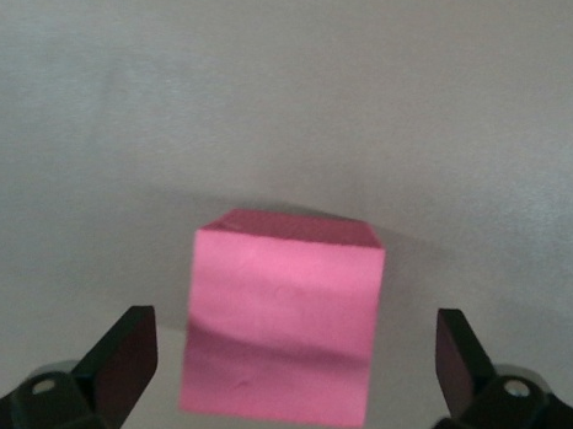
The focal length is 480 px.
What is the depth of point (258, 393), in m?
0.15
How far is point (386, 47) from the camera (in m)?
0.21
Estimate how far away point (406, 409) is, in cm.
21.0
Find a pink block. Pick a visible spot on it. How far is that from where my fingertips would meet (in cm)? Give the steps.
Where the fingertips would meet: pixel (296, 339), depth ~ 16.4 cm
Pink block: pixel (285, 298), depth ~ 15.0 cm
Forward = object depth - fingertip depth = 15.0 - 16.4 = -1.4 cm
Right of the fingertips ~ -0.2 cm
Down from the fingertips ~ -1.8 cm
Total distance = sqrt(forward**2 + right**2 + down**2) = sqrt((-1.4)**2 + (-0.2)**2 + (-1.8)**2) = 2.3 cm
